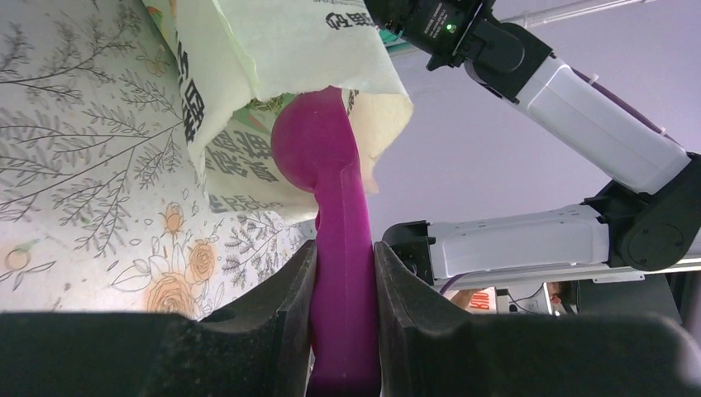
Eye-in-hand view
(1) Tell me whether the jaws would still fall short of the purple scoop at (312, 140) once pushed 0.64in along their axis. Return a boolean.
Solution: True
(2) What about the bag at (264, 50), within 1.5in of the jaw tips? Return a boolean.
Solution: False
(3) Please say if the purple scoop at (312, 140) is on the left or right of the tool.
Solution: Left.
